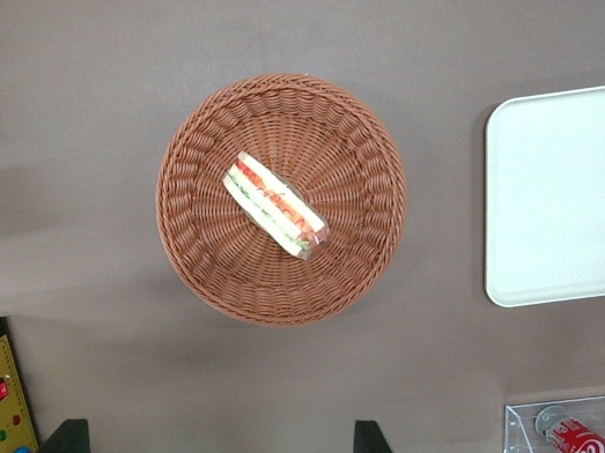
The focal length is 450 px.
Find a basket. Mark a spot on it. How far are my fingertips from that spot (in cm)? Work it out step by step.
Where the fingertips would meet: at (225, 426), depth ≈ 16.3 cm
Basket: at (297, 124), depth ≈ 53.7 cm
Ahead = object depth - fingertip depth = 53.7 - 16.3 = 37.4 cm
Right of the fingertips ≈ 5.9 cm
Down from the fingertips ≈ -24.3 cm
Distance = sqrt(ahead^2 + right^2 + down^2) = sqrt(37.4^2 + 5.9^2 + (-24.3)^2) = 45.0 cm
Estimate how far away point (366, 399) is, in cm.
64.9
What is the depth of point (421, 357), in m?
0.631
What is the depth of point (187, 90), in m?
0.541
